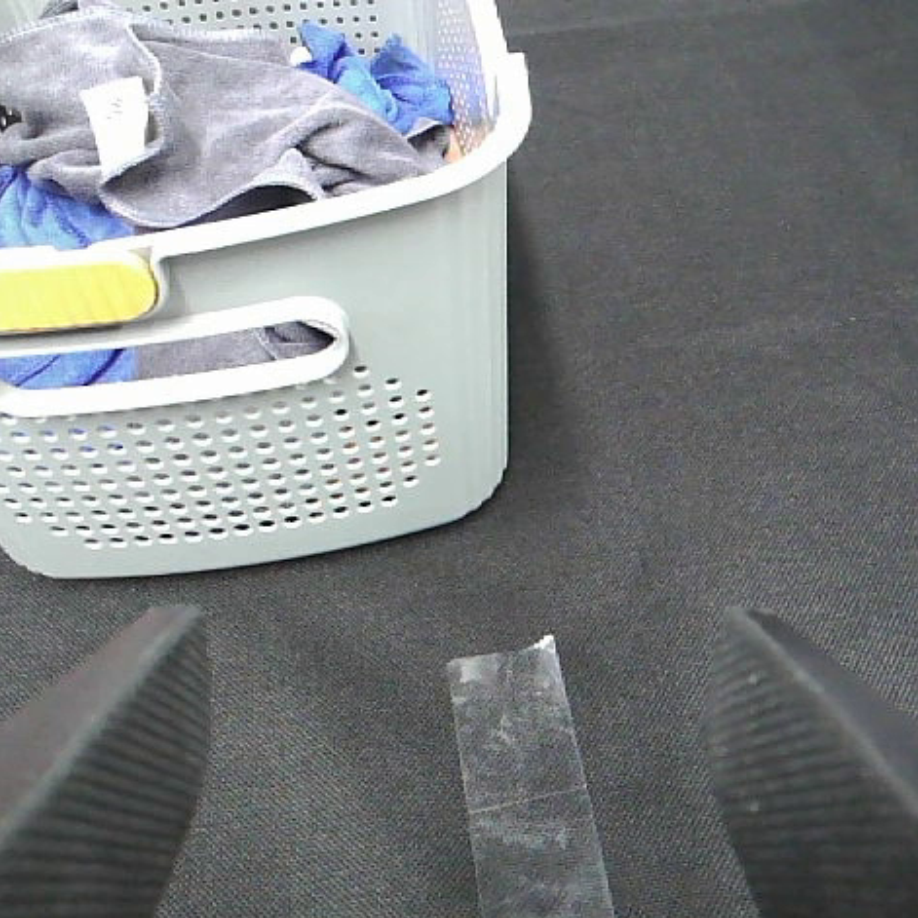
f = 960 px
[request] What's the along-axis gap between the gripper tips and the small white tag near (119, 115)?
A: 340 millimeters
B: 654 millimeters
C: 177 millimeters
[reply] A
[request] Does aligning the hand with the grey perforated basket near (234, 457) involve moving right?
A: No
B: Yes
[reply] A
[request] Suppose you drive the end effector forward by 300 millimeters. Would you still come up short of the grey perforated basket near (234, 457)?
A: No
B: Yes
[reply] A
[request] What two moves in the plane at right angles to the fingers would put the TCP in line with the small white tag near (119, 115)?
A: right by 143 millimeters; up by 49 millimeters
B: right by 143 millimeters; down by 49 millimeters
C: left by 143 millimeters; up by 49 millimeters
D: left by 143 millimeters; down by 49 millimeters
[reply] C
